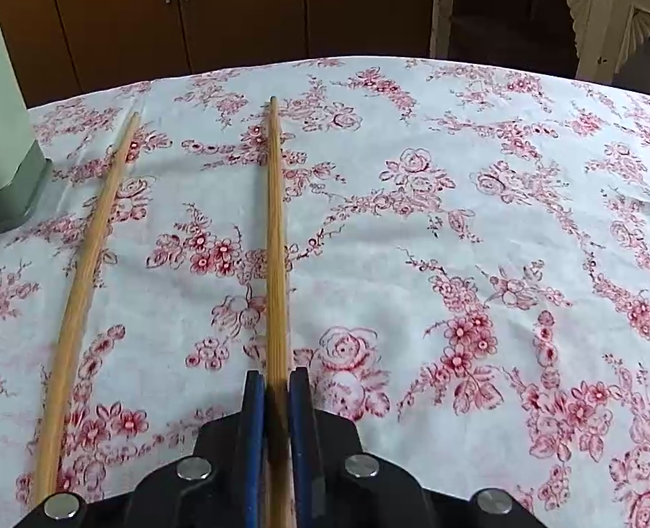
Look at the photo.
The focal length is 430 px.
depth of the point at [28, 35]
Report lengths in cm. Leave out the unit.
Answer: 96.1
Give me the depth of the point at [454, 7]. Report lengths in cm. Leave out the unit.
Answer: 110.9
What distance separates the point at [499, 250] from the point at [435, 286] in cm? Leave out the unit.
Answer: 3.9
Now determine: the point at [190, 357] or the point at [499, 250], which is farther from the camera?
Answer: point at [499, 250]
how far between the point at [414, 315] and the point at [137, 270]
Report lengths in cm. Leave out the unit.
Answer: 10.8
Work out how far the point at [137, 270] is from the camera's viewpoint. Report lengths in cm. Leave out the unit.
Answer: 15.9
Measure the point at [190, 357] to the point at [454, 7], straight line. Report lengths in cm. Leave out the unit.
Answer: 135.1
